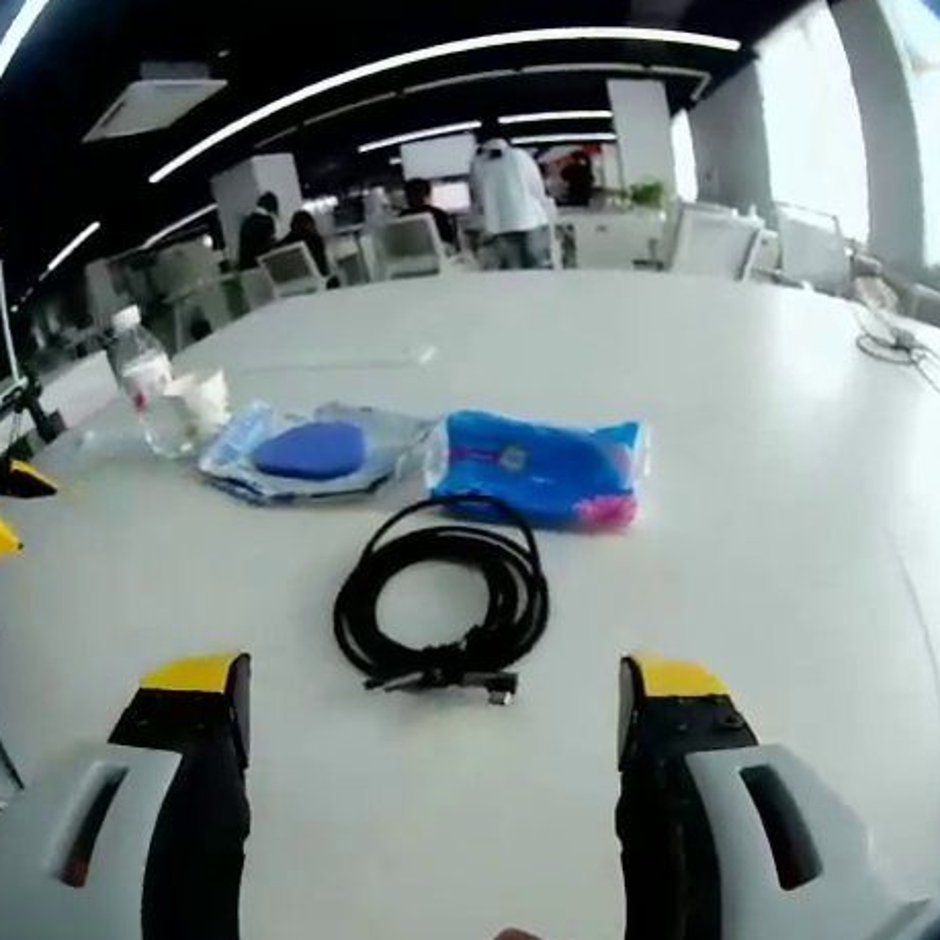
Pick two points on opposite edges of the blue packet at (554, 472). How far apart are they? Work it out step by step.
True size: about 13.9 cm
Opposite edges: (431, 464), (640, 479)
Apparent size = sqrt((640 - 431)^2 + (479 - 464)^2) = 210 px
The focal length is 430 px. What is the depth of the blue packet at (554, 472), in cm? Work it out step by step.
Distance from the camera = focal length * true size / apparent size = 430 * 13.9 / 210 = 28.5 cm
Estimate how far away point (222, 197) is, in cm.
412.7
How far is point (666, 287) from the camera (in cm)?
69.6
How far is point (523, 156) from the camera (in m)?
2.119
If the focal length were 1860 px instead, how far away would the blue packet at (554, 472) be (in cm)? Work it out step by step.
Distance from the camera = focal length * true size / apparent size = 1860 * 13.9 / 210 = 123.1 cm
